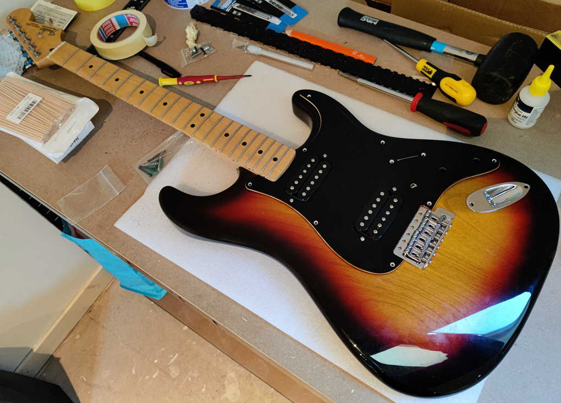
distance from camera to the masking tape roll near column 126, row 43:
88.5 cm
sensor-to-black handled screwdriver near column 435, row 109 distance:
80.0 cm
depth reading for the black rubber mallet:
79.4 cm
